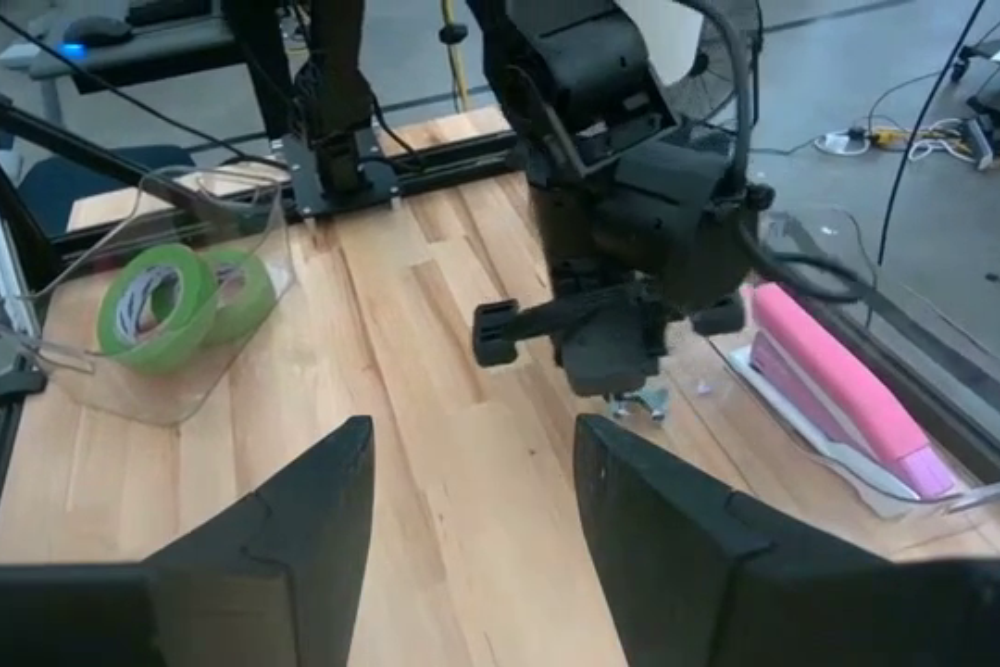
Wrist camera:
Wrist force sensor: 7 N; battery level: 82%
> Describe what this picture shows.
A black robot arm hangs over a wooden work surface between a clear container holding tape rolls and a clear container holding a stapler, with a gripper's two dark fingers in the foreground.
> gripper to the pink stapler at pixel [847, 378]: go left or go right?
right
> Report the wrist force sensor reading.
The wrist force sensor reads 7 N.
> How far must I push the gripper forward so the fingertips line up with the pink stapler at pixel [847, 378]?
around 283 millimeters
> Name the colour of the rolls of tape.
Green
